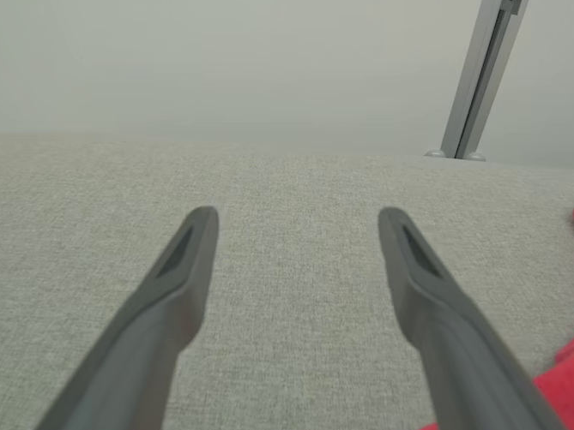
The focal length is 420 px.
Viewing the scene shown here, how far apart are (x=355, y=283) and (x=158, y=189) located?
174 millimetres

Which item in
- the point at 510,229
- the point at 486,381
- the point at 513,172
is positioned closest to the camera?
the point at 486,381

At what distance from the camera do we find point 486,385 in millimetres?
62

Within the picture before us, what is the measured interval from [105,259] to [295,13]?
1.643ft

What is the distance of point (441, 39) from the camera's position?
0.616m

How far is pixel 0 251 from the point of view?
0.264 meters

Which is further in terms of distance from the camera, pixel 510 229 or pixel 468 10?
pixel 468 10

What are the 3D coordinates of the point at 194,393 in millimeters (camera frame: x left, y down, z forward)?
(40, 78, 190)

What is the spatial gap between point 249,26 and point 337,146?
9.60 inches

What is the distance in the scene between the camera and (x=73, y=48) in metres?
0.675

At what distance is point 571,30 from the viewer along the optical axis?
591 millimetres

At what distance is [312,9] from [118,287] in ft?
1.718

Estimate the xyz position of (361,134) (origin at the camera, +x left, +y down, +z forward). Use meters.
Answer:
(-0.131, -0.140, 0.715)

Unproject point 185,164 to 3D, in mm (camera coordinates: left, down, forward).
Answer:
(88, -45, 372)

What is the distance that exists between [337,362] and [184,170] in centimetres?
22.3

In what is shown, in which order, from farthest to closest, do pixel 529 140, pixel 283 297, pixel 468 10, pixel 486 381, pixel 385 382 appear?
1. pixel 529 140
2. pixel 468 10
3. pixel 283 297
4. pixel 385 382
5. pixel 486 381

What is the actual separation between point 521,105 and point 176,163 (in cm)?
58.8

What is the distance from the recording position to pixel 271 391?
0.630 ft

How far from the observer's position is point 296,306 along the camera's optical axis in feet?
0.759

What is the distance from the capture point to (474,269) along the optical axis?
0.850ft

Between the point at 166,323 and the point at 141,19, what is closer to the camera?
the point at 166,323

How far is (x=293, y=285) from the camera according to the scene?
244mm

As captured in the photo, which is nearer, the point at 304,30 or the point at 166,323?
the point at 166,323
